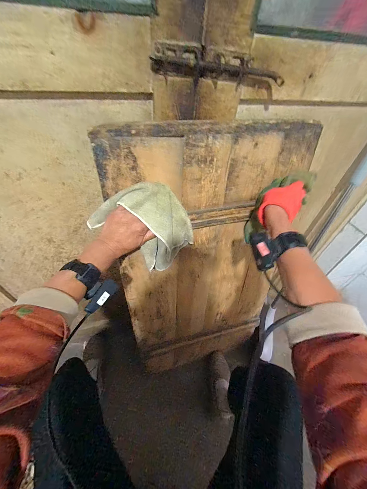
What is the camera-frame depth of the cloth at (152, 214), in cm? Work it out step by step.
Edge pixels: (105, 201), (169, 267)
True size across the view ≈ 20.7 cm
Apparent size = √((169 − 105)² + (267 − 201)²) = 92 px
Focal length ≈ 200 px
Depth = focal length × true size / apparent size = 200 × 20.7 / 92 = 45.0 cm
